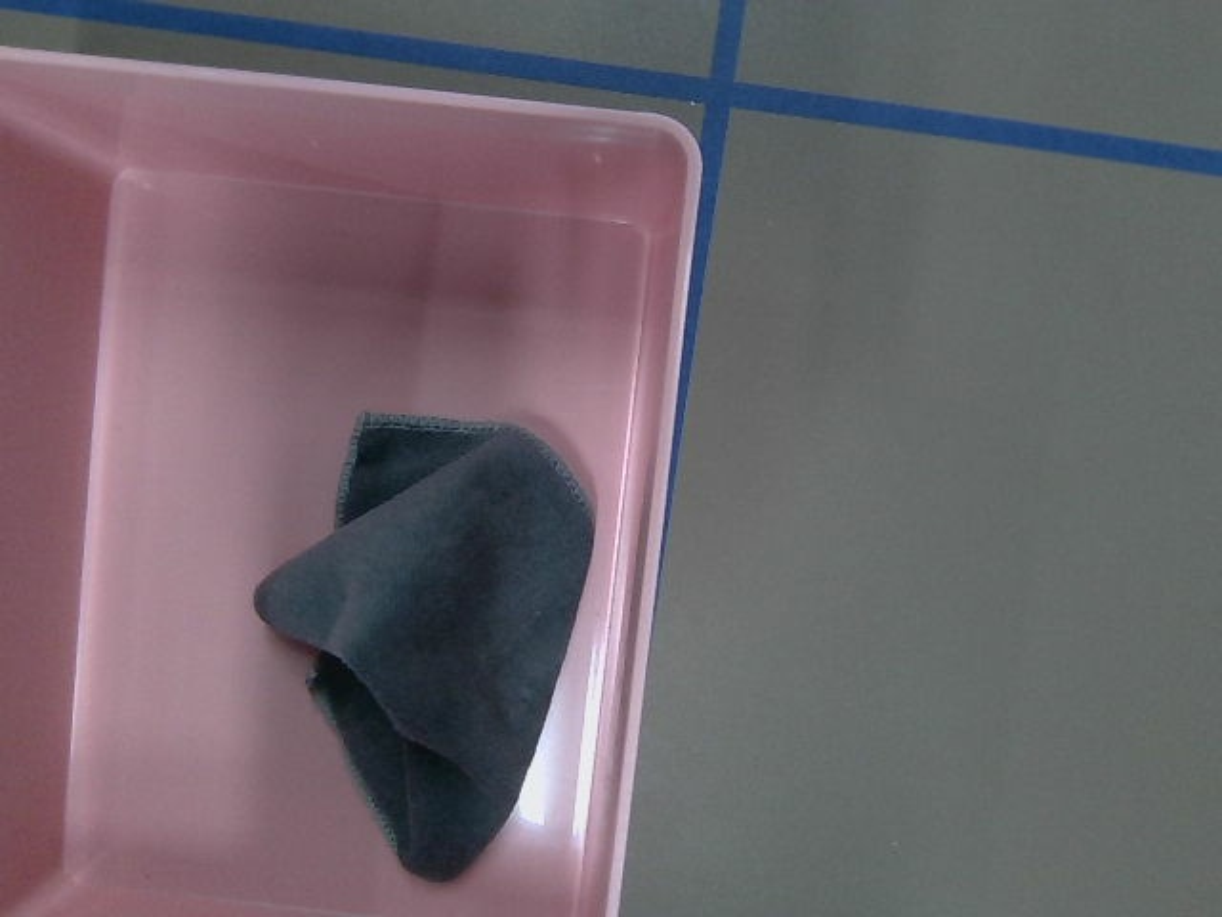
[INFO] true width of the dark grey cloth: 4.8 inches
